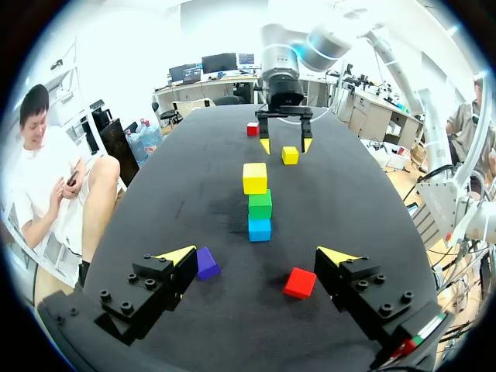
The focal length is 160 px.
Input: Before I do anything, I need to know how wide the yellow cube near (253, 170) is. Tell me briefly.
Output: In reality, the yellow cube near (253, 170) is 3.0cm wide.
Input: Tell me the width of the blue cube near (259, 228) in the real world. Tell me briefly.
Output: The breadth of the blue cube near (259, 228) is about 2.9cm.
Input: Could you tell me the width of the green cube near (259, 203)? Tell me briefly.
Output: The width across the green cube near (259, 203) works out to 2.9cm.
